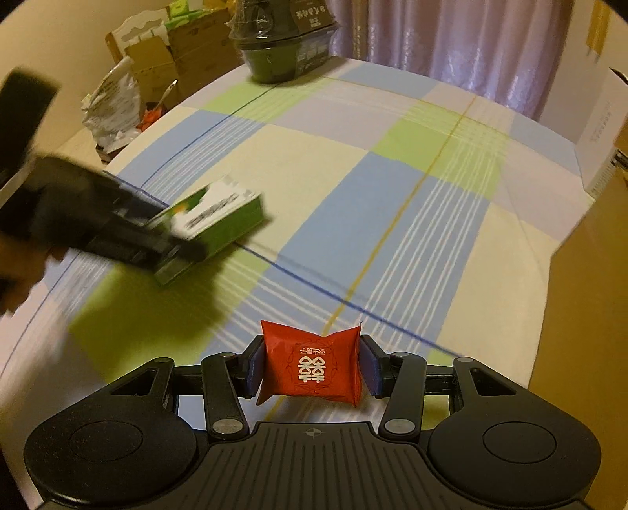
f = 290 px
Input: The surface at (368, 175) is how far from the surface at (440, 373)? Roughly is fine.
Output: 0.23 m
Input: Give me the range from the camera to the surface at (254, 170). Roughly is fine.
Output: 0.29 m
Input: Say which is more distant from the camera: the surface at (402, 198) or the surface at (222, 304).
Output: the surface at (402, 198)
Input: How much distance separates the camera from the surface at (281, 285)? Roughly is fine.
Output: 0.22 m
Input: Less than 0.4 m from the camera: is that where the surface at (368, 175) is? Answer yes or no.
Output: yes
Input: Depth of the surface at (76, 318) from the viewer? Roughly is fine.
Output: 0.22 m
